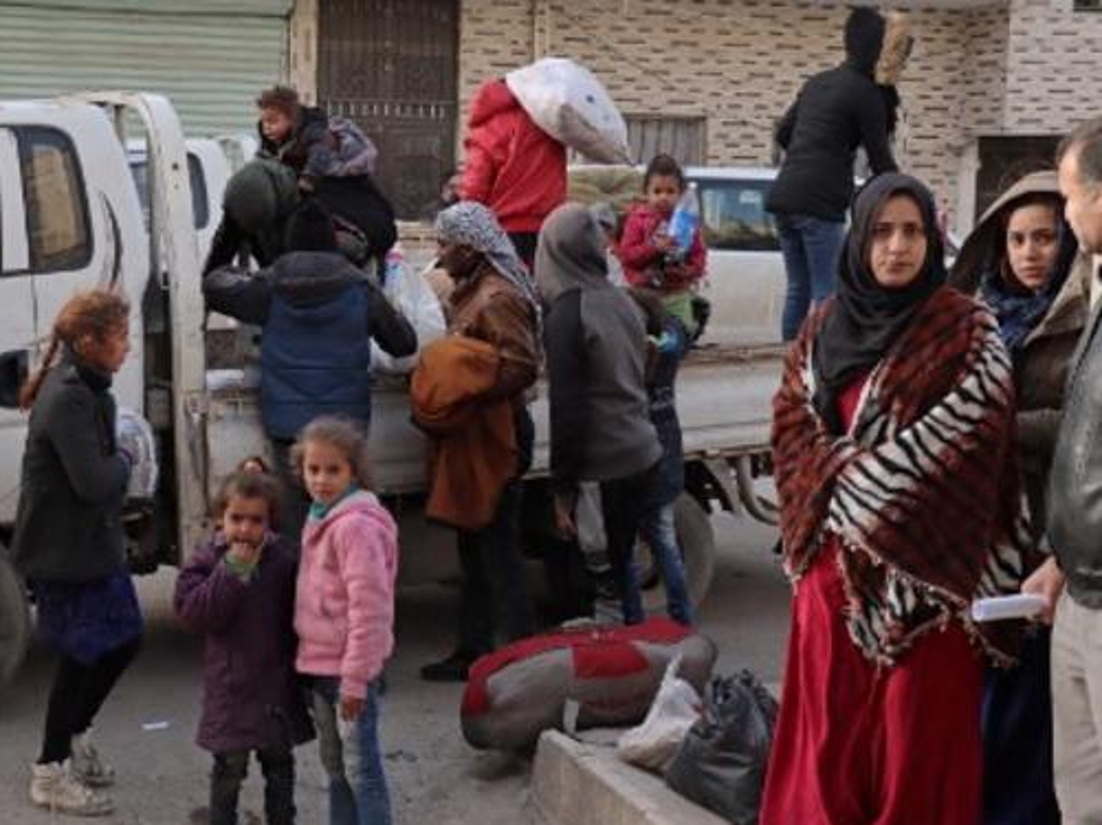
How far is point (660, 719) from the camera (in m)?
5.352
